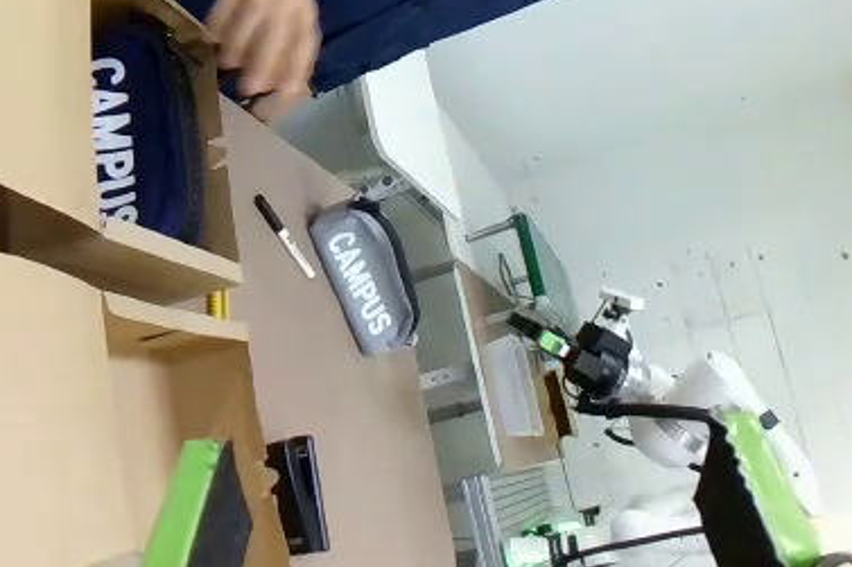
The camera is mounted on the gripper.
1. Tell me how wide the grey case @ <360, 251> is. [mm] Leave out the unit.
103
2. From the camera, how far is the grey case @ <360, 251>? [mm] Leave out the unit.
1074
